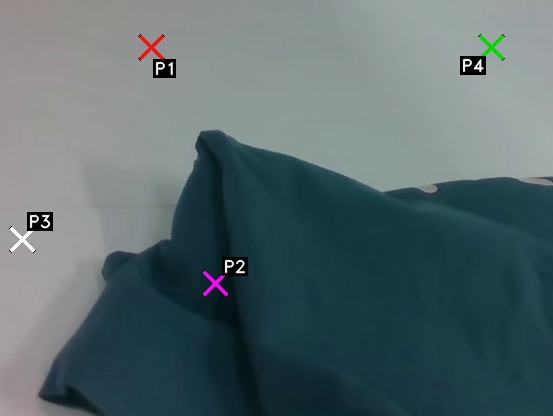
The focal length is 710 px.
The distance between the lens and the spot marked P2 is 12 in.
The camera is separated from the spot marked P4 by 27 in.
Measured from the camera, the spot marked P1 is 19 in away.
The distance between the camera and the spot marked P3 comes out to 12 in.
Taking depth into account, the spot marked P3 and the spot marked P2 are 3 in apart.
